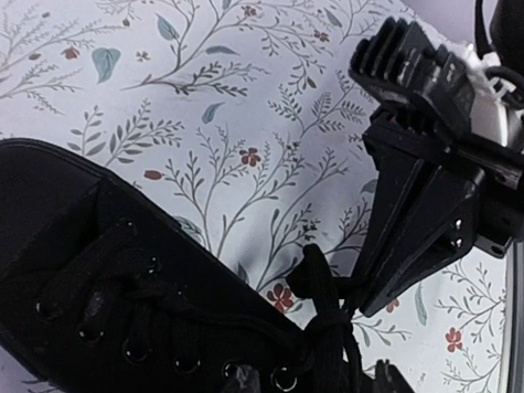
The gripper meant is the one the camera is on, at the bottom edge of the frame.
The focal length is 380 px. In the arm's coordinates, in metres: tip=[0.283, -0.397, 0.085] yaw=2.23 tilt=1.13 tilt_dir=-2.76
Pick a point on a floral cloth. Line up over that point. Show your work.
Floral cloth: at (177, 56)
Going straight down, the gripper lands at: (274, 387)
Offset right in the picture ~ -0.068 m
Offset up in the picture ~ 0.202 m
Picture right, in the arm's axes = (cos(yaw), sin(yaw)) = (cos(2.23), sin(2.23)) = (-0.612, 0.790)
Picture up, in the arm's axes = (-sin(yaw), cos(yaw)) = (-0.790, -0.612)
Move = offset right * picture right + offset up * picture up = -0.068 * (-0.612, 0.790) + 0.202 * (-0.790, -0.612) = (-0.118, -0.177) m
New position = tip + move = (0.283, -0.397) + (-0.118, -0.177) = (0.165, -0.574) m
Length of the move = sqrt((-0.118)**2 + (-0.177)**2) = 0.213 m
Lined up before moving (within 0.02 m)? 0.213 >= 0.02, so no
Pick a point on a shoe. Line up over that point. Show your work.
Shoe: at (91, 284)
Going straight down, the gripper lands at: (274, 387)
Offset right in the picture ~ -0.066 m
Offset up in the picture ~ 0.024 m
Picture right, in the arm's axes = (cos(yaw), sin(yaw)) = (cos(2.23), sin(2.23)) = (-0.612, 0.790)
Picture up, in the arm's axes = (-sin(yaw), cos(yaw)) = (-0.790, -0.612)
Move = offset right * picture right + offset up * picture up = -0.066 * (-0.612, 0.790) + 0.024 * (-0.790, -0.612) = (0.021, -0.067) m
New position = tip + move = (0.283, -0.397) + (0.021, -0.067) = (0.304, -0.464) m
Length of the move = sqrt(0.021**2 + (-0.067)**2) = 0.070 m
Lined up before moving (within 0.02 m)? 0.070 >= 0.02, so no
